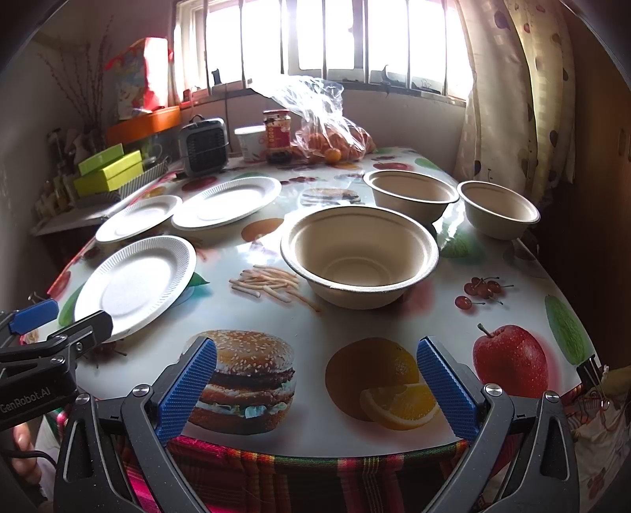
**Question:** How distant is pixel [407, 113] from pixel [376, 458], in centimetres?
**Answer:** 87.2

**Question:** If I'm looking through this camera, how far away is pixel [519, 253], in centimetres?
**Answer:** 24.1

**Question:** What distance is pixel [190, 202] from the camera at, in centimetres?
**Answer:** 36.2

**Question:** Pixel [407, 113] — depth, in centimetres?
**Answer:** 64.7

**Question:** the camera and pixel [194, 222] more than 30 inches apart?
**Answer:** No

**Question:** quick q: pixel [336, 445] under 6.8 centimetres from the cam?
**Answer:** No

